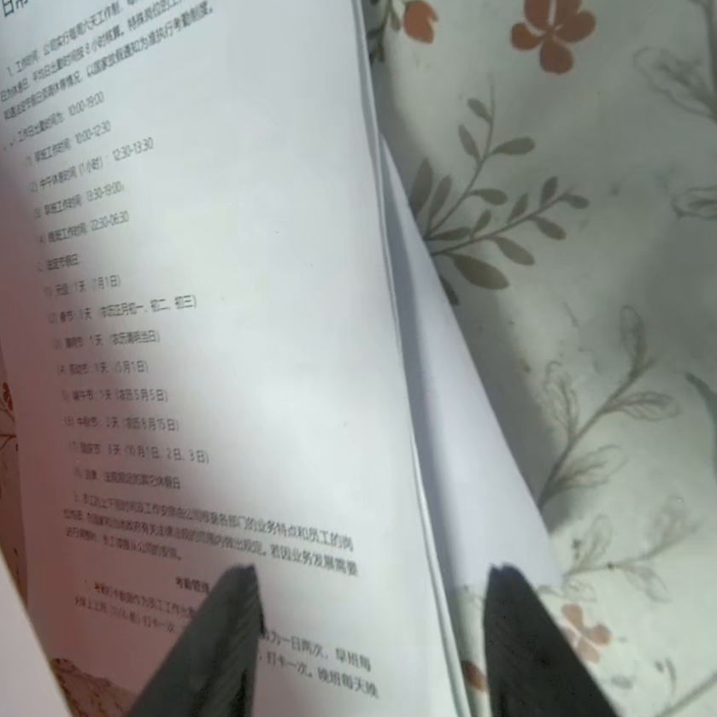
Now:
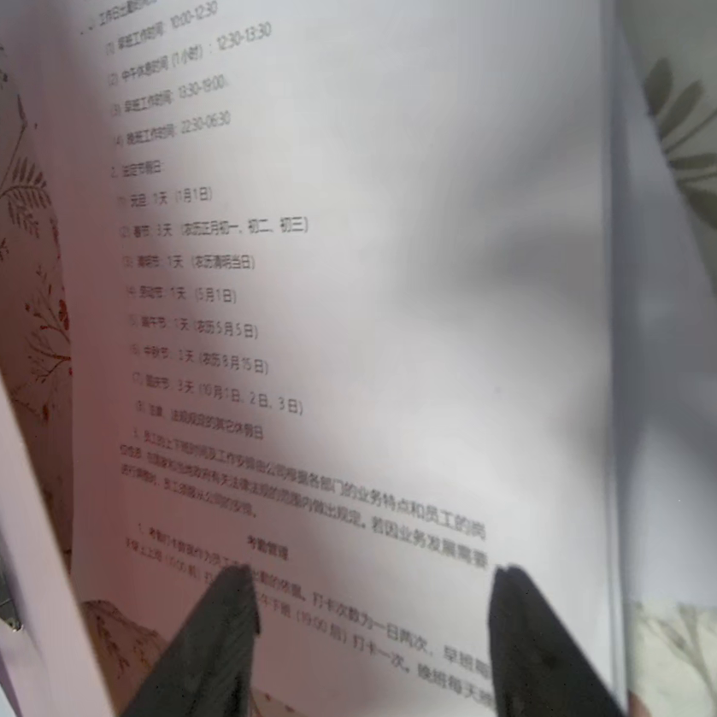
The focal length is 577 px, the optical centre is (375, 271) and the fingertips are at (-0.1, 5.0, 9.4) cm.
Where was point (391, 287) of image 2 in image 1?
[262, 348]
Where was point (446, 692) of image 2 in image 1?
[342, 689]
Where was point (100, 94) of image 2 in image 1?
[23, 200]
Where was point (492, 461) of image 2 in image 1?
[348, 483]
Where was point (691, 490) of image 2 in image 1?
[480, 488]
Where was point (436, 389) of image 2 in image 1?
[303, 429]
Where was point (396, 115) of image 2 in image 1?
[249, 209]
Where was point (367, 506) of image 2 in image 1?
[265, 535]
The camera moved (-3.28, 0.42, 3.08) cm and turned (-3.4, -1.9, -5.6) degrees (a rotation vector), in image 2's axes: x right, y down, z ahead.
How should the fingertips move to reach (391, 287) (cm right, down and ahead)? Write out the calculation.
Match in image 1: (262, 348)
Lens distortion: small
Corrected for the turn = (262, 348) rotated by (3.4, 1.9, 5.6) degrees = (277, 303)
Disparity in x = 277 - 391 = -114 px
Pixels from centre = 277 - 375 = -98 px
Depth = (focal length · move right - pixels from centre · move ahead) / disparity = (577 · (-3.28) - (-98) · 3.08) / (-114) = (-1892.56 - (-301.84)) / (-114) = -1590.72 / (-114) = 14.0 cm
Right of the camera = (x - centre x) · depth / focal length = (391 - 375) · 14.0 / 577 = 0.4 cm
Down from the camera = (y - centre y) · depth / focal length = (287 - 271) · 14.0 / 577 = 0.4 cm
From the fingertips = (right, down, depth) - fingertips = (0.4, 0.4, 14.0) - (-0.1, 5.0, 9.4) = (0.5, -4.6, 4.6) cm
Between the fingers? no
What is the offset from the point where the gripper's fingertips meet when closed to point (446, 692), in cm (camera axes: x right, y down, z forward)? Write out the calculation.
Match in image 1: (342, 689)
Lens distortion: small
Corrected for the turn = (342, 689) rotated by (3.4, 1.9, 5.6) degrees = (325, 634)
Disparity in x = 325 - 446 = -121 px
Pixels from centre = 325 - 375 = -50 px
Depth = (focal length · move right - pixels from centre · move ahead) / disparity = (577 · (-3.28) - (-50) · 3.08) / (-121) = (-1892.56 - (-154)) / (-121) = -1738.56 / (-121) = 14.4 cm
Right of the camera ≈ 1.8 cm
Down from the camera ≈ 9.9 cm
From the fingertips = (right, down, depth) - fingertips = (1.8, 9.9, 14.4) - (-0.1, 5.0, 9.4) = (1.9, 4.9, 5.0) cm
Between the fingers? no
